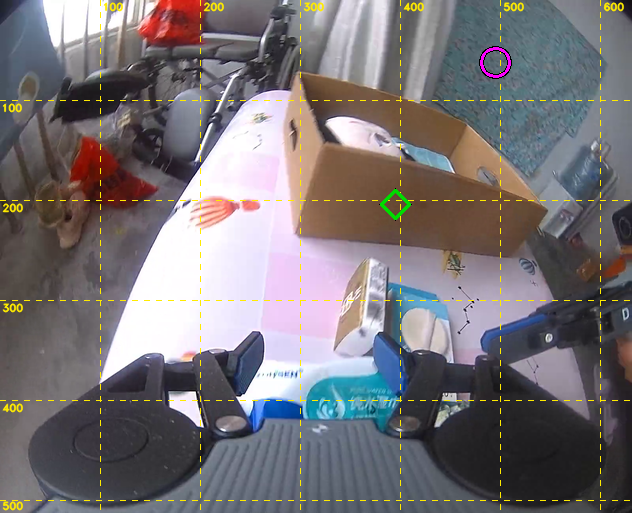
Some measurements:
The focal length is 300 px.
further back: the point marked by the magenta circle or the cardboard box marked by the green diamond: the point marked by the magenta circle
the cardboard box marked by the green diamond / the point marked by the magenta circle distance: 177.1 centimetres
